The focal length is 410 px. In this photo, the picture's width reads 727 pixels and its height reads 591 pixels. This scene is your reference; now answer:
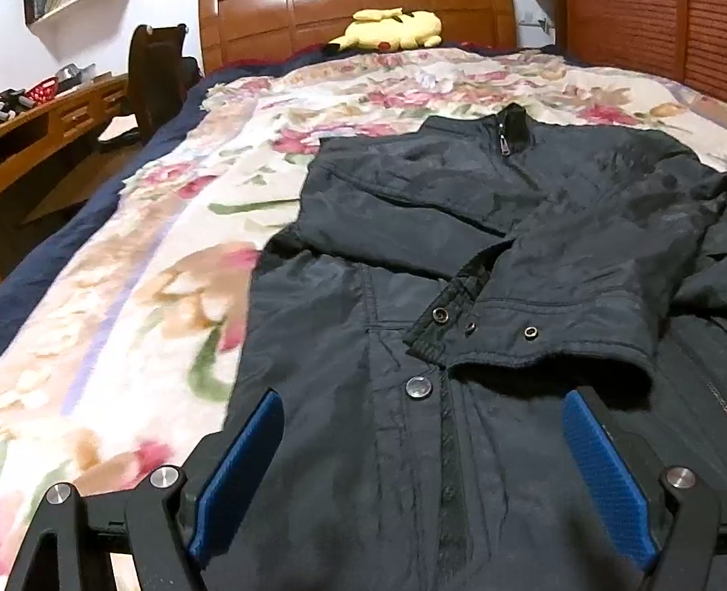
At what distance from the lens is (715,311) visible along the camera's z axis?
0.188 metres

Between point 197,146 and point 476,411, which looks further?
point 197,146

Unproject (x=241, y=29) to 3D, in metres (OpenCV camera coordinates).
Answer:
(-0.546, -1.079, 1.413)

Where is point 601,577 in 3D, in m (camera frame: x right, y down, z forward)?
(0.075, 0.097, 0.098)

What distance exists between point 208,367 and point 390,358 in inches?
4.62

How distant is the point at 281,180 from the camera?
488 mm

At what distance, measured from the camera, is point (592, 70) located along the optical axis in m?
0.875

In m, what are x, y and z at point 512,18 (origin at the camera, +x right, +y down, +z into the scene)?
(0.623, -1.254, 1.482)

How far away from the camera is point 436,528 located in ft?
0.448

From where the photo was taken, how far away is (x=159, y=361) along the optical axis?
25.8cm

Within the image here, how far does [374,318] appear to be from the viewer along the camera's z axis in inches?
10.10

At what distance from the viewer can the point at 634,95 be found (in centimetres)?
66.5

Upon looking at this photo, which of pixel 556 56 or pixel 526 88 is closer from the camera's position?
pixel 526 88

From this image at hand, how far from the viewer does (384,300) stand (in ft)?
0.879

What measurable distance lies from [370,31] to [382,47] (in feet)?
0.269

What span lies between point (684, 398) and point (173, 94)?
1.471 metres

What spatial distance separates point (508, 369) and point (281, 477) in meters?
0.121

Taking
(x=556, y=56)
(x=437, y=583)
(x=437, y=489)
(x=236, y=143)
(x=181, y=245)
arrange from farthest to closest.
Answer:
1. (x=556, y=56)
2. (x=236, y=143)
3. (x=181, y=245)
4. (x=437, y=489)
5. (x=437, y=583)

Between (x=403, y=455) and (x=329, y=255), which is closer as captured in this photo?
(x=403, y=455)

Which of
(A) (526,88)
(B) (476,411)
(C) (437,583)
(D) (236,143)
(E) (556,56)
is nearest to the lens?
(C) (437,583)

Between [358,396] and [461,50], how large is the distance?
1.497 meters

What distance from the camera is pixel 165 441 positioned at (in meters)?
0.200

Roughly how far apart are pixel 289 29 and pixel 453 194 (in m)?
1.520
